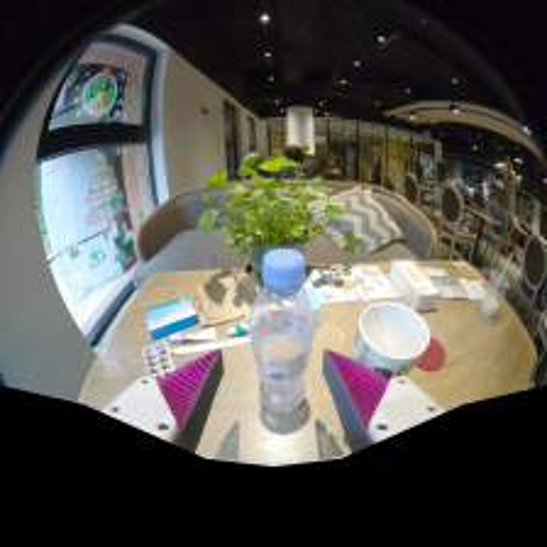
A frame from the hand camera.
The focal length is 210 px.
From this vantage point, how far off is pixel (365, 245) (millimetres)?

1145

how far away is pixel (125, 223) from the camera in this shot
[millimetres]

1156

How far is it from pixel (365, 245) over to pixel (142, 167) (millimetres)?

1685

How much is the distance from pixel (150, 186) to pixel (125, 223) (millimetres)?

441

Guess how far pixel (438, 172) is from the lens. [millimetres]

4208

